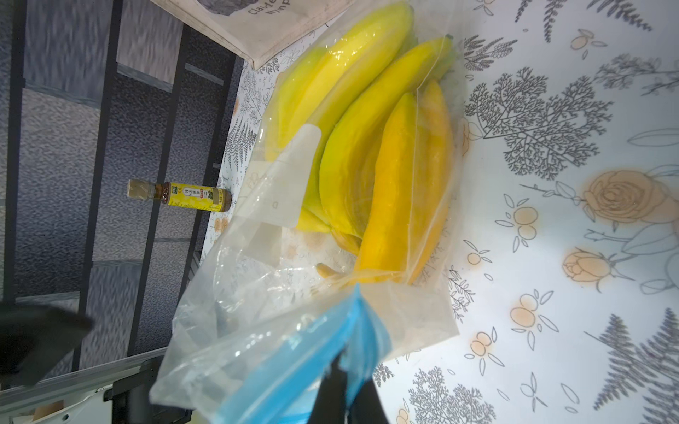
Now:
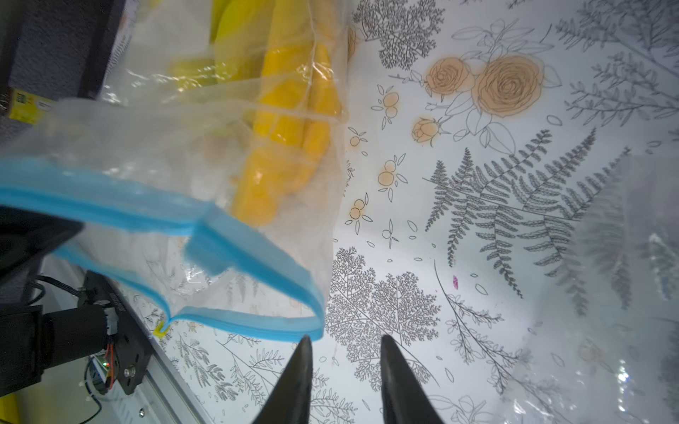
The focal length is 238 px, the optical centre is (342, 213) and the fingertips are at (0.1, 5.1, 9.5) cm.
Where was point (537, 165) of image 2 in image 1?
out of view
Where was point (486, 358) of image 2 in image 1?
out of view
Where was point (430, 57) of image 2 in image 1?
[590, 167]
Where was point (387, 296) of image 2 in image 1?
out of view
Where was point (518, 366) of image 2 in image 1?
out of view
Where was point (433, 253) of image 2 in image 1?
out of view
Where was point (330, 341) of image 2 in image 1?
out of view
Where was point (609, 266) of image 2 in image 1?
out of view
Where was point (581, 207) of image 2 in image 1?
out of view
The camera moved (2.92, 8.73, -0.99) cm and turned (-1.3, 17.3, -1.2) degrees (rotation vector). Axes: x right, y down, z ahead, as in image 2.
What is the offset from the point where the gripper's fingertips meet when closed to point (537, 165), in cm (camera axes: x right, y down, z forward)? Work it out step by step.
In image 1: out of view, so can't triangulate
Depth by eye ≈ 15.3 cm
Right of the camera ≈ 12.5 cm
Down from the camera ≈ -2.9 cm
From the fingertips = (right, down, depth) − fingertips = (12.5, -2.9, 15.3) − (0.1, 5.1, 9.5) = (12.4, -8.0, 5.8) cm
Between the fingers? no
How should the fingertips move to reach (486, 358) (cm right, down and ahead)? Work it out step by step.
In image 1: out of view, so can't triangulate
Depth by eye ≈ 15.6 cm
Right of the camera ≈ 9.4 cm
Down from the camera ≈ 8.9 cm
From the fingertips = (right, down, depth) − fingertips = (9.4, 8.9, 15.6) − (0.1, 5.1, 9.5) = (9.3, 3.8, 6.1) cm
Between the fingers? no
